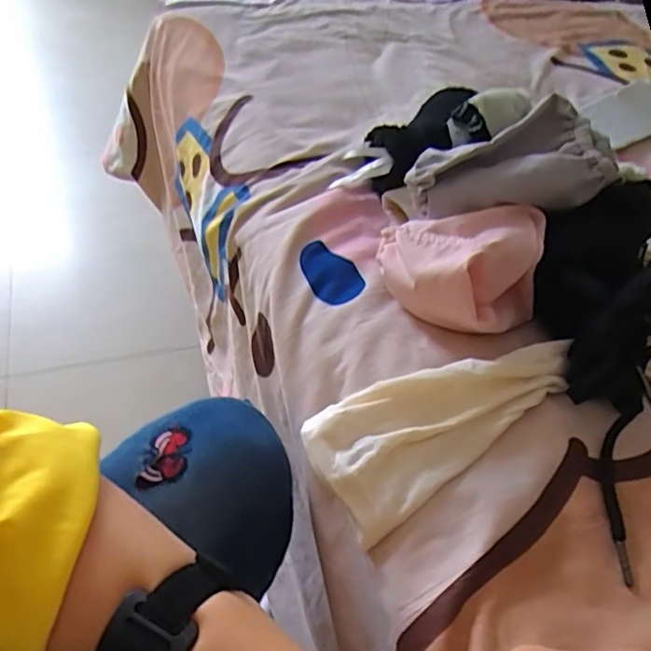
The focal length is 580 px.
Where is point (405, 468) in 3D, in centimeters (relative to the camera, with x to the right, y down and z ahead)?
(4.5, 8.0, 32.3)

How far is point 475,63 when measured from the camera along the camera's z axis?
2.189ft

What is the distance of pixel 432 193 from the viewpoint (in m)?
0.402

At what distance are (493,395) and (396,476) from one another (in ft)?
0.250

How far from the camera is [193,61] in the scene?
0.648 metres

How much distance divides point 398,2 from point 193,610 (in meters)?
0.774

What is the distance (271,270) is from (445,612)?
263 mm

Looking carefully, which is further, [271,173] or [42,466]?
[271,173]

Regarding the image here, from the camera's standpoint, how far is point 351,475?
32.4cm

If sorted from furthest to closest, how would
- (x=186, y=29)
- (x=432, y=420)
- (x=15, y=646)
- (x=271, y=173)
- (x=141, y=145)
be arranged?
(x=141, y=145), (x=186, y=29), (x=271, y=173), (x=432, y=420), (x=15, y=646)

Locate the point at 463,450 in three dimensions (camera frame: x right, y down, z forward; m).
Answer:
(0.078, 0.071, 0.329)

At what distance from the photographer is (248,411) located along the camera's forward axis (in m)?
0.372

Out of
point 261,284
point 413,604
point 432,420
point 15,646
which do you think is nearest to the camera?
point 15,646

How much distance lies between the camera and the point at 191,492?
0.321 m

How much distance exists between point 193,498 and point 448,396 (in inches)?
6.16

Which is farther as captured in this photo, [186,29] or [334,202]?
[186,29]

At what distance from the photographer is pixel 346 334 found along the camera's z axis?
0.393 meters

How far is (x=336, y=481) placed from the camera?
1.073 feet

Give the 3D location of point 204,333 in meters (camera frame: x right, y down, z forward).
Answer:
(-0.141, 0.009, 0.676)

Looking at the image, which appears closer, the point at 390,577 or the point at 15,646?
the point at 15,646

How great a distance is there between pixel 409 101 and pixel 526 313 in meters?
0.315

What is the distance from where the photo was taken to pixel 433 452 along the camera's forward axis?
327 millimetres

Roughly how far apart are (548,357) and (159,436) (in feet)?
0.794
